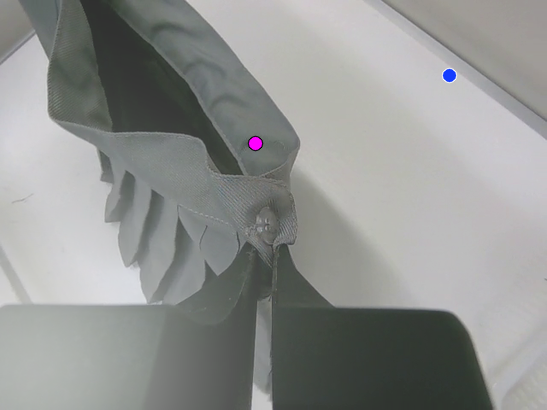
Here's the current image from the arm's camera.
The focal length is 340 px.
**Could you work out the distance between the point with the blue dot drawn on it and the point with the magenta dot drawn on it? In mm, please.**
roughly 442 mm

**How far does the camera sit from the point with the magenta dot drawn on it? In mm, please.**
roughly 156 mm

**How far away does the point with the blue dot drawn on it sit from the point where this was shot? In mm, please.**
roughly 480 mm

